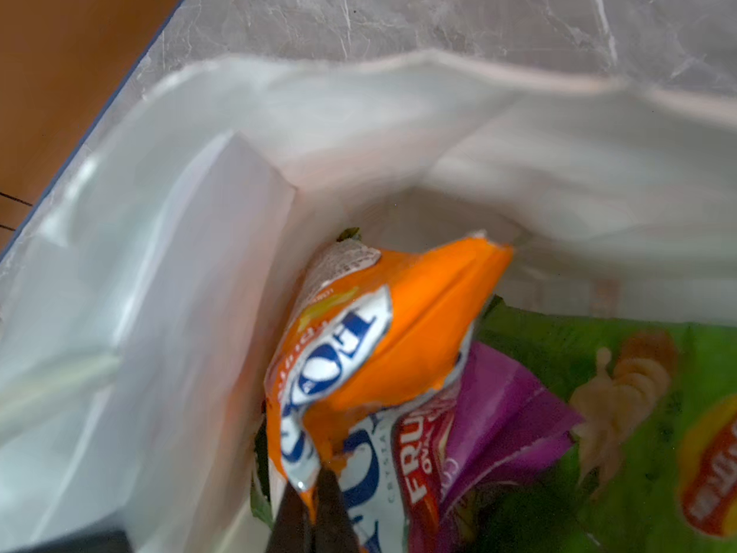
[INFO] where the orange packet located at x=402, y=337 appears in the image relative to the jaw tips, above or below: above
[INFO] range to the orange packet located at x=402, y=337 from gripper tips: 4.8cm
